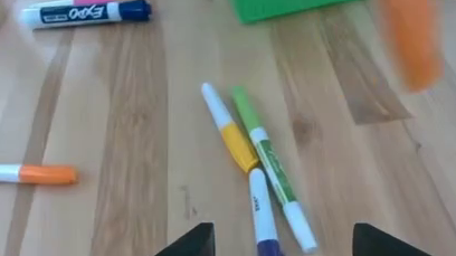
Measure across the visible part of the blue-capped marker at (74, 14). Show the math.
True size: about 12.6 cm
Endpoints: (20, 18), (150, 9)
Apparent size = sqrt((150 - 20)^2 + (18 - 9)^2) = 130 px
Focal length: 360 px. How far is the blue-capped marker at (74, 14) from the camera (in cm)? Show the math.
Distance = focal length * true size / apparent size = 360 * 12.6 / 130 = 34.9 cm
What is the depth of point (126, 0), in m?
0.33
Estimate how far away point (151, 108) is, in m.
0.27
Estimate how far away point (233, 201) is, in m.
0.22
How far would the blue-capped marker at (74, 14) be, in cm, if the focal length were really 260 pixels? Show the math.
Distance = focal length * true size / apparent size = 260 * 12.6 / 130 = 25.2 cm
